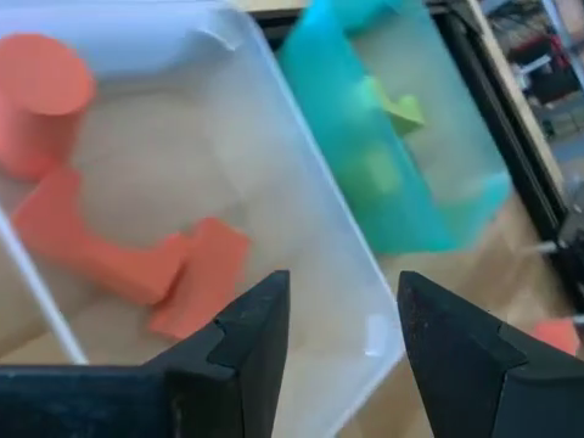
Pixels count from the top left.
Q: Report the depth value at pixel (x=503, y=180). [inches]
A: about 12.1 inches
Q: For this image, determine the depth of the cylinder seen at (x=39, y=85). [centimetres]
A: about 12.9 centimetres
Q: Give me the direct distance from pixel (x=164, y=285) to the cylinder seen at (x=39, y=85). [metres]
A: about 0.083 metres
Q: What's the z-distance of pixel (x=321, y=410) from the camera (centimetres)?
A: about 16.4 centimetres
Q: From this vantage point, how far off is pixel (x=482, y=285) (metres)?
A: about 0.363 metres
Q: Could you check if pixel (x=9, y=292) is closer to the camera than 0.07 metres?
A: nope
